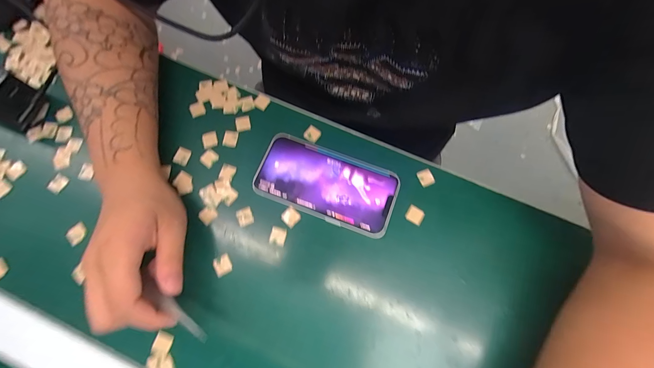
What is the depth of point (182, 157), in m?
0.317
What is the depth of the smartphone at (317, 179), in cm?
30.7
